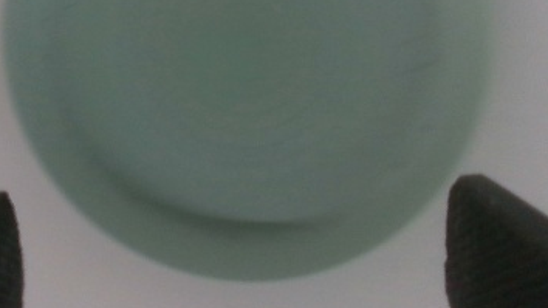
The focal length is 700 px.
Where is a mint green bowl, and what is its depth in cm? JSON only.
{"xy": [243, 28], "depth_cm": 28.1}
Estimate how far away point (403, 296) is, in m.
0.280
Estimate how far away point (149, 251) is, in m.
0.277
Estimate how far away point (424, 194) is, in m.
0.280
